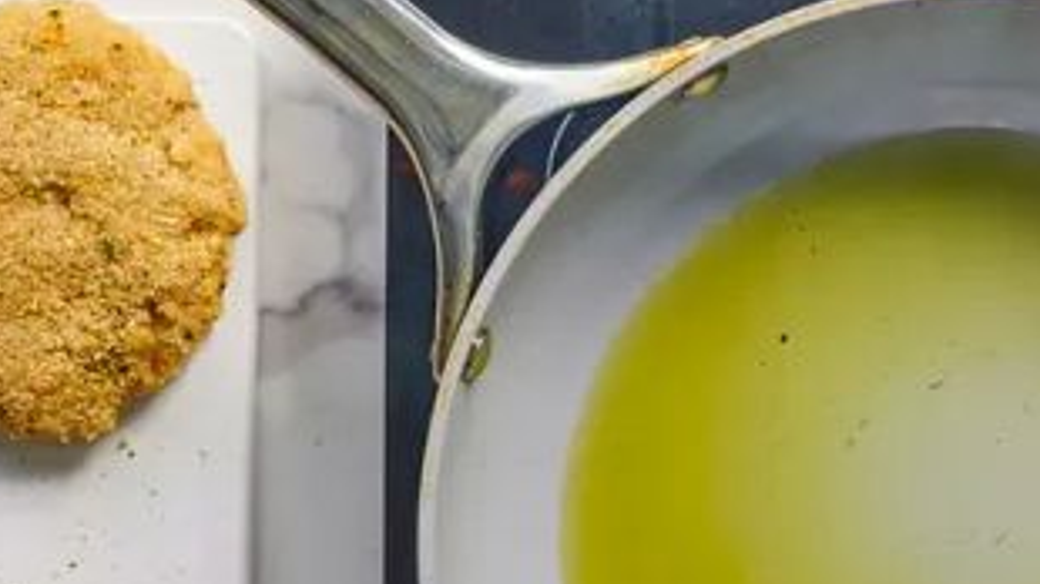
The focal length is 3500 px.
What distance is the breaded patty located at (38, 219) from the camera at? Round it.
85 cm
